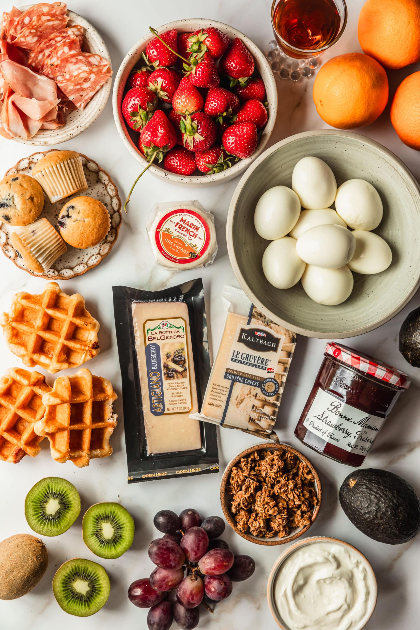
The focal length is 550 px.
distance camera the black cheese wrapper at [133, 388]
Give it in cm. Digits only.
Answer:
55.4
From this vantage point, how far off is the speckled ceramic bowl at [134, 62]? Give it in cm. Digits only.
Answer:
49.8
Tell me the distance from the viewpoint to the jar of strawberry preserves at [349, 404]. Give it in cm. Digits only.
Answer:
48.8
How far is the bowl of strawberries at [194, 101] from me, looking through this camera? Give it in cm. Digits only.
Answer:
47.1
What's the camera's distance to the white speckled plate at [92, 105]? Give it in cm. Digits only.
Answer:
52.7
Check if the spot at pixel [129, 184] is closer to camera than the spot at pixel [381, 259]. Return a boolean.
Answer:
false
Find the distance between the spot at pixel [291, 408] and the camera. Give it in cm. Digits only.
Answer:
55.7
